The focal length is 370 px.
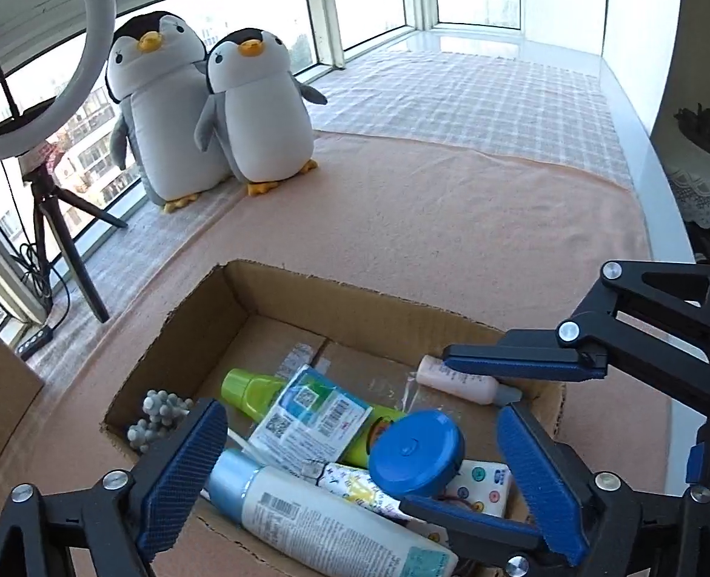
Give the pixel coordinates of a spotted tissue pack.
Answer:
(482, 481)

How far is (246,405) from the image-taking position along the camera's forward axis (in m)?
0.241

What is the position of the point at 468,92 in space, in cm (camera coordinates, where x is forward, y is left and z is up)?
(66.8, -23.3, 40.6)

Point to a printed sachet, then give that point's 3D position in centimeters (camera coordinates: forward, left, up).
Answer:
(309,420), at (22.5, 2.9, -8.4)

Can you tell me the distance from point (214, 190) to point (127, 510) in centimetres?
51.6

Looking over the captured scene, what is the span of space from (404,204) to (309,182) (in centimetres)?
13.9

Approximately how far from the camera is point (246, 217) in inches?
17.52

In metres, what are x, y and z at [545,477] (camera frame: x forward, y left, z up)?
(0.074, -0.047, -0.046)

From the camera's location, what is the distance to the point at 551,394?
0.197 metres

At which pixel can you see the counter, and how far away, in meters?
[452,223], 0.384 meters

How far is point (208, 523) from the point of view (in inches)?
6.22

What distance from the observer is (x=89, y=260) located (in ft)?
1.485

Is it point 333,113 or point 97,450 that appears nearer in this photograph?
point 97,450

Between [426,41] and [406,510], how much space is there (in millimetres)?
1377

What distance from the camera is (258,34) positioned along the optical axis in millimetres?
360

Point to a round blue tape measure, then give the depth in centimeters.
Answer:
(416, 461), 11.1 centimeters

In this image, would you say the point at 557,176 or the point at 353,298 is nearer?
the point at 353,298

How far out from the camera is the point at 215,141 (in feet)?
1.513

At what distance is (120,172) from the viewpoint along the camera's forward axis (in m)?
0.498

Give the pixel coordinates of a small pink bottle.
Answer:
(458, 382)

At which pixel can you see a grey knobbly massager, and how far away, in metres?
[160,417], 0.220 metres

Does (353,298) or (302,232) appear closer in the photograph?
(353,298)

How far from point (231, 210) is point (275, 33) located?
56.5 cm
